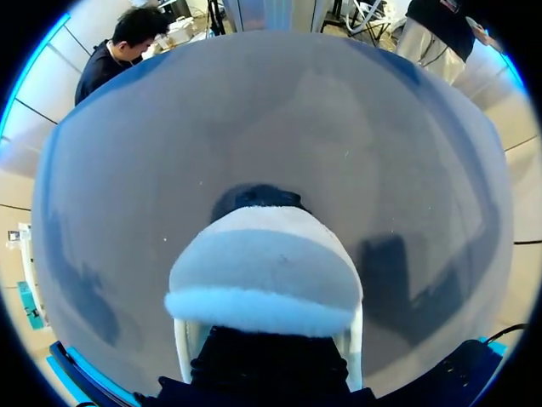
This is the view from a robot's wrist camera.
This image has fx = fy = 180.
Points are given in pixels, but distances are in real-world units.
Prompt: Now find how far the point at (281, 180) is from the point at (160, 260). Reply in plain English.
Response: The point at (160, 260) and the point at (281, 180) sit about 13.3 cm from each other.

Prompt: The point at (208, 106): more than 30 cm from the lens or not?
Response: No

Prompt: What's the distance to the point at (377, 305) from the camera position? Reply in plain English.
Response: The point at (377, 305) lies at roughly 13.0 cm from the camera.

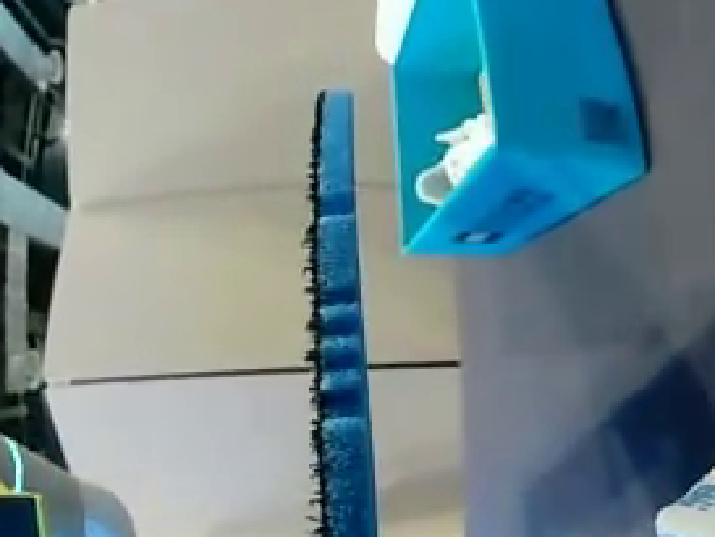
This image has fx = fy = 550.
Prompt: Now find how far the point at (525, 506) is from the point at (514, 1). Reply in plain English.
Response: The point at (514, 1) and the point at (525, 506) sit about 59.7 cm from each other.

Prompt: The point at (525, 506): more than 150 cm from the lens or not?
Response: No

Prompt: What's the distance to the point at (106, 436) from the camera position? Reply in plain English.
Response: The point at (106, 436) lies at roughly 163.3 cm from the camera.

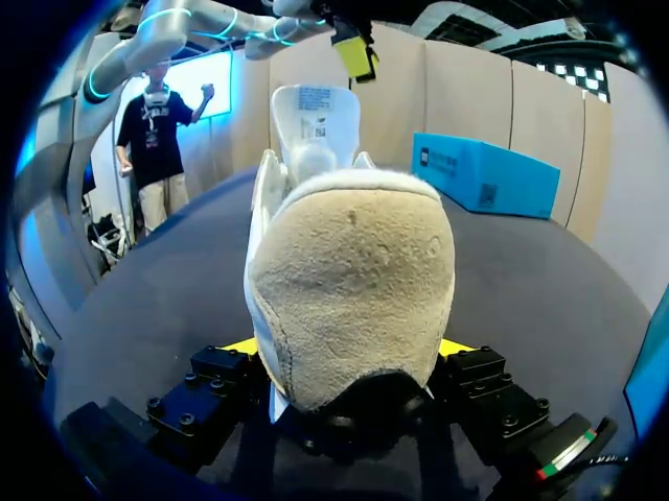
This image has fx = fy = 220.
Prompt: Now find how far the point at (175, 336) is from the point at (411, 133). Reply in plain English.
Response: The point at (411, 133) and the point at (175, 336) sit about 190.2 cm from each other.

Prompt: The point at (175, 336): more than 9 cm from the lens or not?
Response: Yes

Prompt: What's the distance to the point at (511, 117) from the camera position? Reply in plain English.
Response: The point at (511, 117) lies at roughly 123.3 cm from the camera.

